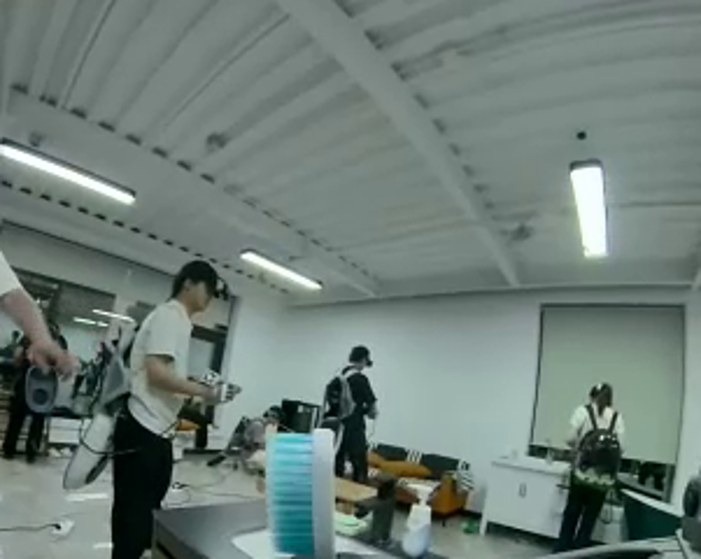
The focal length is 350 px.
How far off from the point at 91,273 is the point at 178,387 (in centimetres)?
364.3

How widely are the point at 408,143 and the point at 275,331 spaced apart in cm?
397.3

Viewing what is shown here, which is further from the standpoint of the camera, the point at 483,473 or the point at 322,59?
the point at 483,473

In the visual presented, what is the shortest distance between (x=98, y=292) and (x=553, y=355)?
5.489m

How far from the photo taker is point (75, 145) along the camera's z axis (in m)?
2.343

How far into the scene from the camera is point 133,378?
131.9 centimetres

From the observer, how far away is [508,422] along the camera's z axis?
11.570ft

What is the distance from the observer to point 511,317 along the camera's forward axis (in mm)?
3991

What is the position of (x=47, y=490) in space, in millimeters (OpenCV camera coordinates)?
(-2385, 1486, 1824)

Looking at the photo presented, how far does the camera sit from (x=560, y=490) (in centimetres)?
252.9

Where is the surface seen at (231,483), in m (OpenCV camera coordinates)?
(-1.255, 2.095, 3.121)

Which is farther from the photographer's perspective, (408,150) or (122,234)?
(122,234)

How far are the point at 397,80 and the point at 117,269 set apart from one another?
13.179 ft

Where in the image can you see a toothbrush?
(303,487)

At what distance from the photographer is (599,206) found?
6.847 feet

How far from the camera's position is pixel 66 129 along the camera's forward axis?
7.193ft

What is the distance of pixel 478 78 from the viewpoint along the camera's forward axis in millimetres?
1859
